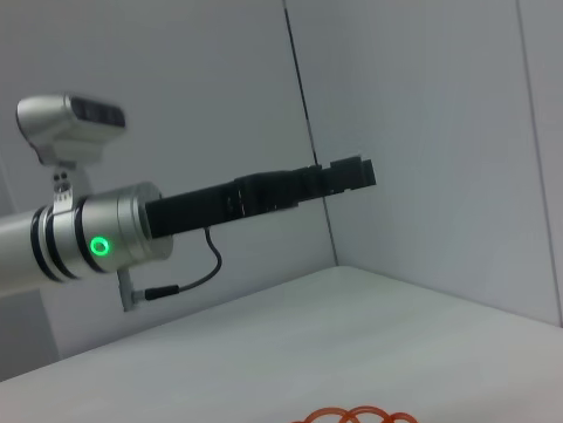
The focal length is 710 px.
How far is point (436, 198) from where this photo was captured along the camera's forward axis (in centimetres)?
72.8

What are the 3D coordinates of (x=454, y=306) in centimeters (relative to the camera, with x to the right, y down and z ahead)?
(17.7, 9.7, 73.5)

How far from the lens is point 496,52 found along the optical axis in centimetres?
58.9

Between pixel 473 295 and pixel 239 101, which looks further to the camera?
pixel 239 101

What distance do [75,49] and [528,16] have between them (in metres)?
0.502

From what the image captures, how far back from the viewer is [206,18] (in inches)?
33.95

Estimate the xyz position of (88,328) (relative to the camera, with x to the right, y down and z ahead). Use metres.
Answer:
(-0.237, 0.144, 0.862)

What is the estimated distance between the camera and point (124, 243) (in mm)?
438

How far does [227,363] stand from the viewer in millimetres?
707

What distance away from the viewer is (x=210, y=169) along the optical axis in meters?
0.891

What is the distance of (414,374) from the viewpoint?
60.3 cm

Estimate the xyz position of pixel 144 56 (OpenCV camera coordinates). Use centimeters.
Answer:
(-16.3, -18.5, 84.2)

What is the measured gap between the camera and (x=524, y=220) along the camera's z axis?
2.044 ft

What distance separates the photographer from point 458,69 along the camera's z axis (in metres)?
0.637

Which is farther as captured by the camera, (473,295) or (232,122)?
(232,122)

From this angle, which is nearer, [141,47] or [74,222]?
[74,222]

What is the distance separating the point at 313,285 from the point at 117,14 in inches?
15.99

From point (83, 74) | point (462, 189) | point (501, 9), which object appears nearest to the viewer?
point (501, 9)

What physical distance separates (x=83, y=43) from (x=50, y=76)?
0.054 meters

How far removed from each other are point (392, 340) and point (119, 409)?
265 mm

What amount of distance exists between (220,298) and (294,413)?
356 millimetres

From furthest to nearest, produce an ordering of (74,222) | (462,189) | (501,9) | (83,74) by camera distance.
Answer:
1. (83,74)
2. (462,189)
3. (501,9)
4. (74,222)

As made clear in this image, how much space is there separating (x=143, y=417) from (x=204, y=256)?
0.305 meters
